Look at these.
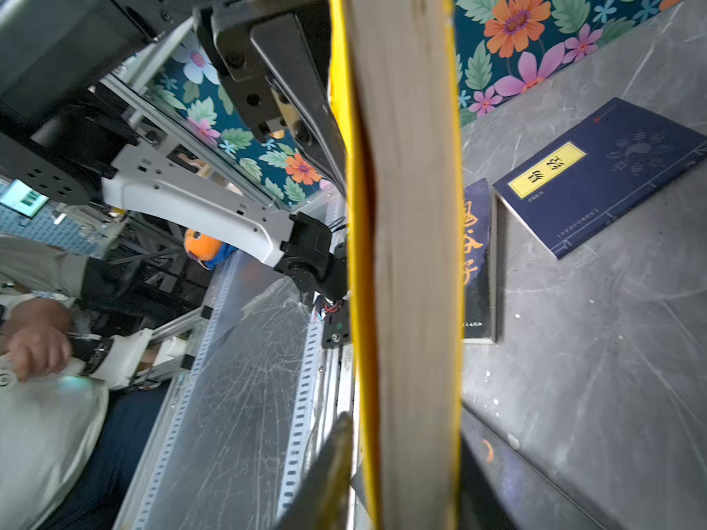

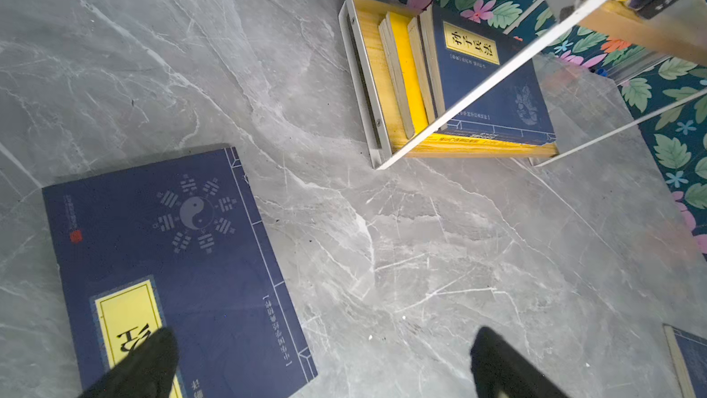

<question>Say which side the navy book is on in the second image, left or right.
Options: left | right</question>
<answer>left</answer>
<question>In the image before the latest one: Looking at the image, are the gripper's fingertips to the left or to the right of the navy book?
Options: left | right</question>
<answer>left</answer>
